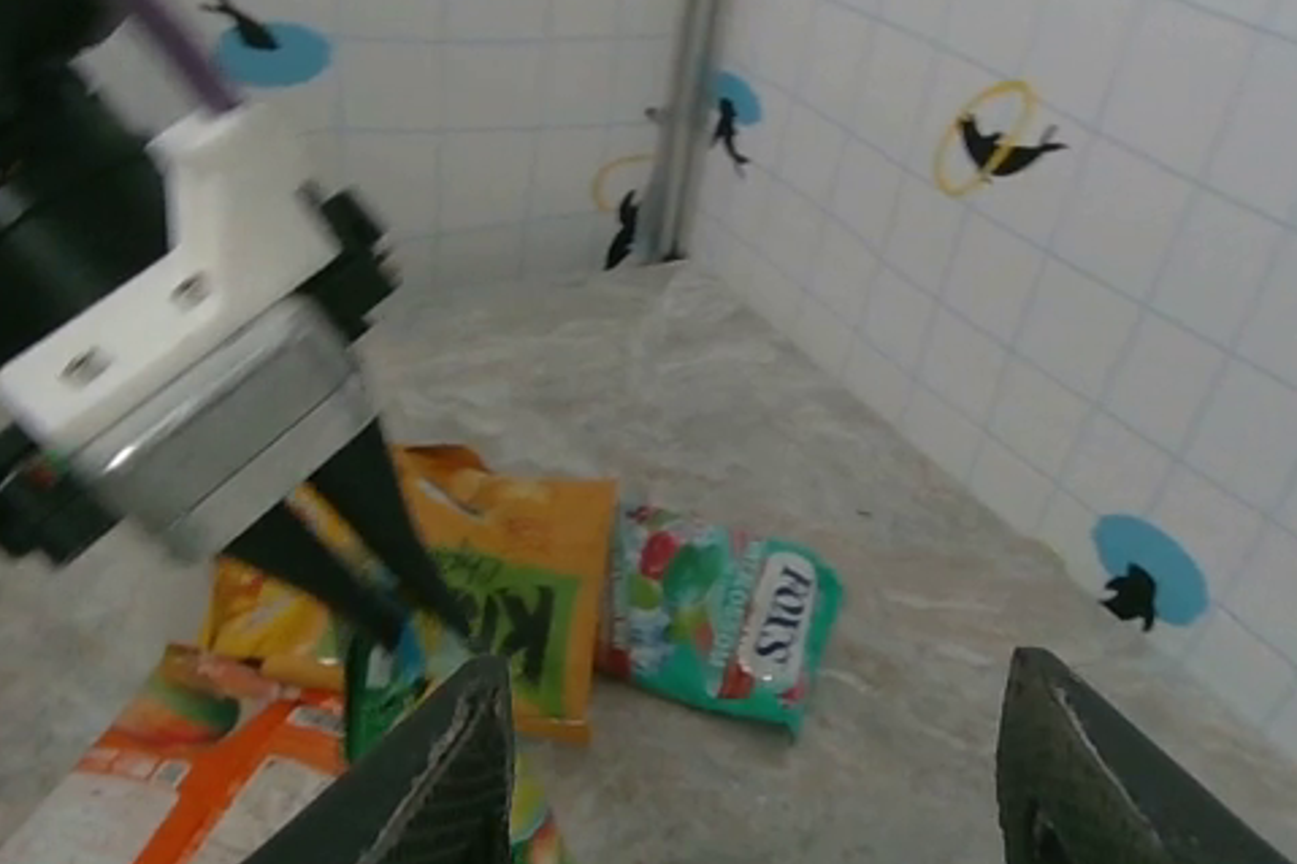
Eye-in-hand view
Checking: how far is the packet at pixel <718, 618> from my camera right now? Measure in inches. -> 23.5 in.
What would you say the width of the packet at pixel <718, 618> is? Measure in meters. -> 0.127 m.
